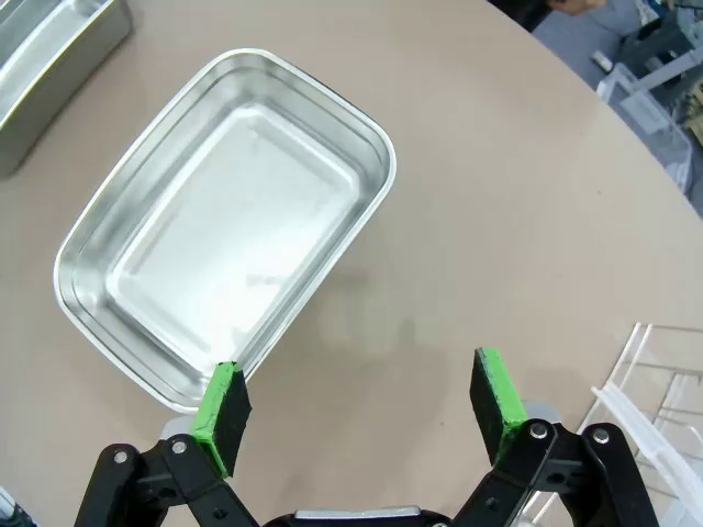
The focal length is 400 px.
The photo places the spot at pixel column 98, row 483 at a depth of 2.8 inches.
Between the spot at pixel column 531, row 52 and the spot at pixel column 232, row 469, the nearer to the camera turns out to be the spot at pixel column 232, row 469.
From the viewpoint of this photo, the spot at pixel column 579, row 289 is 10.9 inches away.
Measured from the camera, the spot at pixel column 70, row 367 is 8.7 inches away.
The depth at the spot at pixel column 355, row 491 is 9.5 inches.
